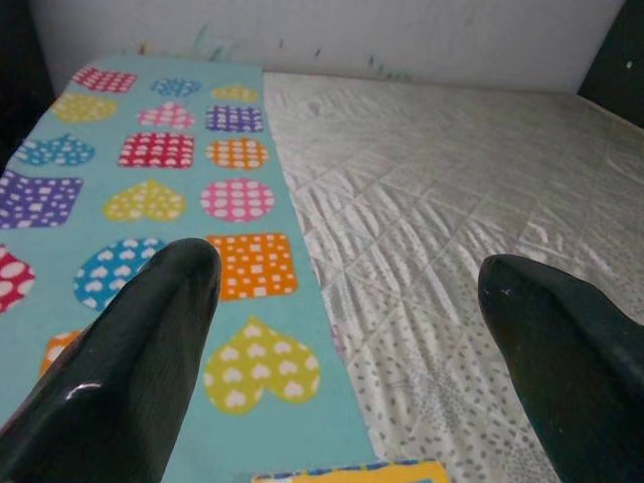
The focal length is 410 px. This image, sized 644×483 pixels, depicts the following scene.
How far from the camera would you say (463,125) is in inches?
45.26

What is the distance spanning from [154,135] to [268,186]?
0.928ft

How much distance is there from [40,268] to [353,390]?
0.431 m

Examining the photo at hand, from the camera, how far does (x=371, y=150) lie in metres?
0.935

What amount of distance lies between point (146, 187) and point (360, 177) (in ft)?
1.319

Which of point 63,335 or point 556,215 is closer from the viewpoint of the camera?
point 63,335

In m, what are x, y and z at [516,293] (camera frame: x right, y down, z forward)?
(0.039, 0.011, 0.084)

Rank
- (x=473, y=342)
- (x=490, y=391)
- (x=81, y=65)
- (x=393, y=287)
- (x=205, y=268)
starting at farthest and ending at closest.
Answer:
(x=81, y=65) > (x=393, y=287) > (x=473, y=342) > (x=490, y=391) > (x=205, y=268)

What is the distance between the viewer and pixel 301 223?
2.242 ft

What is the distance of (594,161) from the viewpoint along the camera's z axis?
1.086 m

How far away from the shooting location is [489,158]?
0.990 m

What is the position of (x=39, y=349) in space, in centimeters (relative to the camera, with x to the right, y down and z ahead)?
(-31.1, 11.8, 43.7)

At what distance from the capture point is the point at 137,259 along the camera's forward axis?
0.568 m

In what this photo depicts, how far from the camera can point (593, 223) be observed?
81.4cm

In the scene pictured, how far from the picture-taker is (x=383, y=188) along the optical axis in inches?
31.74

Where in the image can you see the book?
(352, 473)

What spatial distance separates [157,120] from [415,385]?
2.503 ft

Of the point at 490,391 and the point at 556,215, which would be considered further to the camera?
the point at 556,215
